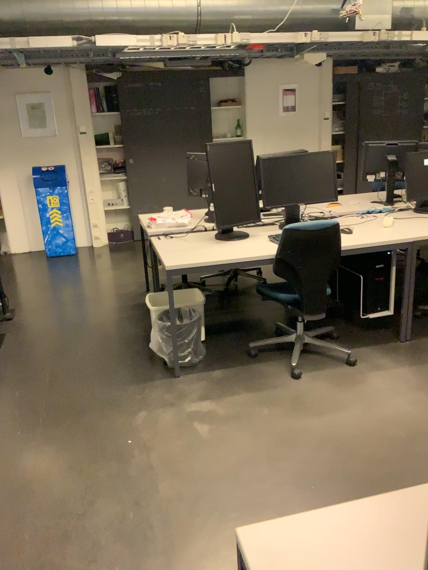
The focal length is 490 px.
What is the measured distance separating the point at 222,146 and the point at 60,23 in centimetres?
219

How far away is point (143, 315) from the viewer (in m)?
4.09

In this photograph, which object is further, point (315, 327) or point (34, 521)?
point (315, 327)

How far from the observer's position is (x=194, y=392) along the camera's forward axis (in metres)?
2.90

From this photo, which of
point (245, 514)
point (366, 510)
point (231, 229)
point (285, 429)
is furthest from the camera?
point (231, 229)

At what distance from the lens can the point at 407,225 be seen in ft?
11.5

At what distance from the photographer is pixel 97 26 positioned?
4.41m

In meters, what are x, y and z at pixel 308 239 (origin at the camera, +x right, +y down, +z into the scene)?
(0.54, -0.26, 2.85)

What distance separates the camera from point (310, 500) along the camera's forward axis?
79.1 inches

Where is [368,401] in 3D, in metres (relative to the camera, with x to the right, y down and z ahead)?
(0.85, 0.64, 2.71)

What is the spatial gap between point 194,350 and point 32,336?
1.38 m

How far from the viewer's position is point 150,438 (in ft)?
8.16

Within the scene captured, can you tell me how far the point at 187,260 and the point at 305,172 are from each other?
3.86ft

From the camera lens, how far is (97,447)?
2.44 meters

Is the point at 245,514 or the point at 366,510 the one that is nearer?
the point at 366,510

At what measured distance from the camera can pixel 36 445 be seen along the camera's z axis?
248 cm

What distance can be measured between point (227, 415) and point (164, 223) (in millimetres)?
1748

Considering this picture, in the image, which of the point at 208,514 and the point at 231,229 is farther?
the point at 231,229

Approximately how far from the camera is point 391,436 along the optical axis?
2407mm

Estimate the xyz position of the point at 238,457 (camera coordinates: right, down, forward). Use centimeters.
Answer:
(12, 80, 231)

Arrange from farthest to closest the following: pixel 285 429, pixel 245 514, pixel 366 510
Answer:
1. pixel 285 429
2. pixel 245 514
3. pixel 366 510

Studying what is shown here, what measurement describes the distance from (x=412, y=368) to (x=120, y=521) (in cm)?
196

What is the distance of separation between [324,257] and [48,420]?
1.80m
